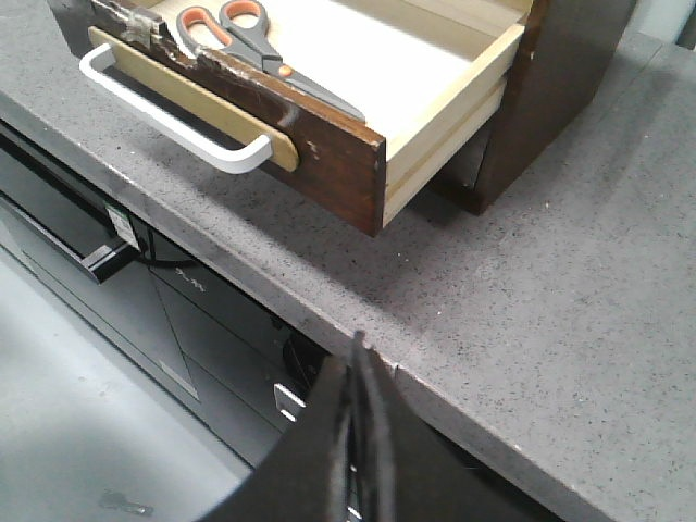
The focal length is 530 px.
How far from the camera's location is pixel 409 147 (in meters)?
0.305

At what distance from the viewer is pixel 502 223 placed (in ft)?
1.588

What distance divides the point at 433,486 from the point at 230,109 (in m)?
0.306

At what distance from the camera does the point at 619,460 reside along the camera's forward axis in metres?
0.352

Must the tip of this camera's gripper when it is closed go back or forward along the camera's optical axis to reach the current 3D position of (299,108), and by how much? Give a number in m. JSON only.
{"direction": "forward", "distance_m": 0.182}

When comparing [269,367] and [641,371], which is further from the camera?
[269,367]

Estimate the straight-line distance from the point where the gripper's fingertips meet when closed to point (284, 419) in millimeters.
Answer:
672

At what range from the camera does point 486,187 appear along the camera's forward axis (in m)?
0.463

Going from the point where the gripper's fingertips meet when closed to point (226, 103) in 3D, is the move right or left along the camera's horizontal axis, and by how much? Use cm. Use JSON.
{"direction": "left", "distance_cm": 7.7}

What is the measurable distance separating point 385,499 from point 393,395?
0.093ft

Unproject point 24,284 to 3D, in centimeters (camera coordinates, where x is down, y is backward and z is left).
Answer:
(10.0, -150.3, 89.1)

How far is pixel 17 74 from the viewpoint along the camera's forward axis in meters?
0.598

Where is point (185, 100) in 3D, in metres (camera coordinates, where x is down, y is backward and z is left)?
(-0.100, -0.363, 0.107)

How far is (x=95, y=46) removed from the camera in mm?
406

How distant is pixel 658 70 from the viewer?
65.9 centimetres

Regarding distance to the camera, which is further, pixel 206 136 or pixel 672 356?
pixel 672 356

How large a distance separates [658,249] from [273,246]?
1.103ft

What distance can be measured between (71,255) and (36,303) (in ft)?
2.768

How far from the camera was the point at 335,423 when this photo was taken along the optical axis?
0.084 metres

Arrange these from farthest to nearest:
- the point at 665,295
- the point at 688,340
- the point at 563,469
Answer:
the point at 665,295 > the point at 688,340 > the point at 563,469

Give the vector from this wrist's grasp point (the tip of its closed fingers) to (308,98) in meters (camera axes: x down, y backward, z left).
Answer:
(-0.116, -0.184, 0.023)

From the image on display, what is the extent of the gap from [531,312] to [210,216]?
0.283 metres

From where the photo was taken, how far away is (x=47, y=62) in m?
0.616

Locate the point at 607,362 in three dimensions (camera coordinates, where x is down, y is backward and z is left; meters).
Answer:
(0.084, -0.398, -0.194)

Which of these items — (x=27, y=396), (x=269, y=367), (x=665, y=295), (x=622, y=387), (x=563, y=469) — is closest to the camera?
(x=563, y=469)

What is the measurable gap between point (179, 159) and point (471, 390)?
0.343 metres
